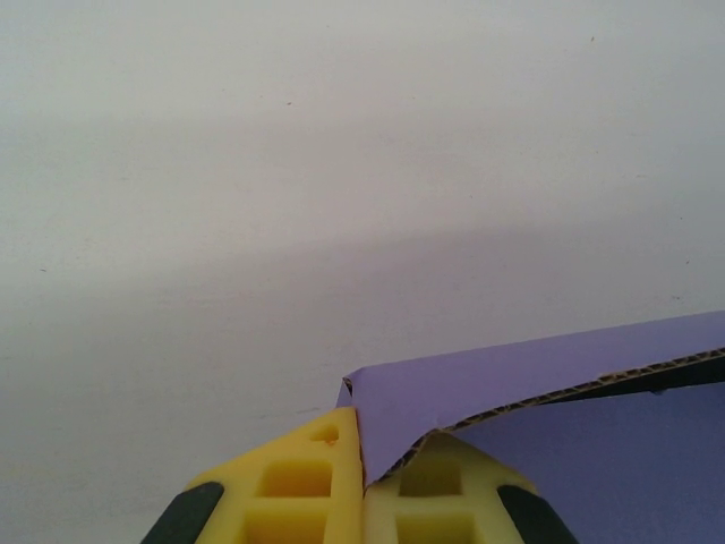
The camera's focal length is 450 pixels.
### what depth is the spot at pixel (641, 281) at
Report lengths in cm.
roughly 24.1 centimeters

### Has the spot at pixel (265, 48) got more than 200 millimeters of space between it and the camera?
yep

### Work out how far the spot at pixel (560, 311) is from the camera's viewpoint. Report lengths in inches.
roughly 8.9 inches

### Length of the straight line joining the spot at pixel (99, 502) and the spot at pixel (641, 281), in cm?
roughly 27.6 centimeters

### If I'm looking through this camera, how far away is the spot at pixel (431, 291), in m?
roughly 0.220 meters

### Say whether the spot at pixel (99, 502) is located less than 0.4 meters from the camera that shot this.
yep

